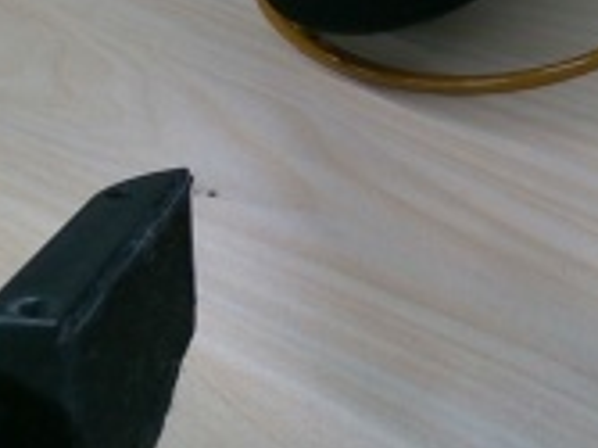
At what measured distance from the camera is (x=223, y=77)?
0.257 meters

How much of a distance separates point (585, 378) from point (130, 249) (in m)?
0.130

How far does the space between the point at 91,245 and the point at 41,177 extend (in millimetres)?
171

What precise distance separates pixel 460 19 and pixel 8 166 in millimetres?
152

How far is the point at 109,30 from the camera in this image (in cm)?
28.1

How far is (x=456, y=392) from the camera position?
17.8 centimetres

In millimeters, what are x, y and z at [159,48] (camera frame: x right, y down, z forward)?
(-48, -61, 271)

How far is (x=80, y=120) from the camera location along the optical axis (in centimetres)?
25.3

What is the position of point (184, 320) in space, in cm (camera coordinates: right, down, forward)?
(-1.4, 1.2, 9.8)

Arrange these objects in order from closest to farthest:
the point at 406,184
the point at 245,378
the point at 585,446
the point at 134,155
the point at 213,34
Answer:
the point at 585,446
the point at 245,378
the point at 406,184
the point at 134,155
the point at 213,34

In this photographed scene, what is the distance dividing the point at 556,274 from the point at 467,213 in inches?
1.16

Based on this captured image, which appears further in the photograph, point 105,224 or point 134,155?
point 134,155

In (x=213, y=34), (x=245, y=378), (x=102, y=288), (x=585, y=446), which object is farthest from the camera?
(x=213, y=34)

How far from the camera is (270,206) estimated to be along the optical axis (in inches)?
8.67

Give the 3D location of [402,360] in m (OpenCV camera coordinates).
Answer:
(0.025, 0.032, 0.185)

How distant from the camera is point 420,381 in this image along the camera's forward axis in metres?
0.181

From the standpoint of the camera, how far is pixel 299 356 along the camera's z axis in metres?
0.190

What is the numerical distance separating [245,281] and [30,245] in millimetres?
64

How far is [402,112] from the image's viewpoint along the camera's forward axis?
0.772 feet

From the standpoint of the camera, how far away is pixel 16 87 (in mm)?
268

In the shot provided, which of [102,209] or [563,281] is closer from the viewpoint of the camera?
[102,209]

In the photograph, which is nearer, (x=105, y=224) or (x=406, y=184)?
(x=105, y=224)

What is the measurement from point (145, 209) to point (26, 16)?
9.27 inches
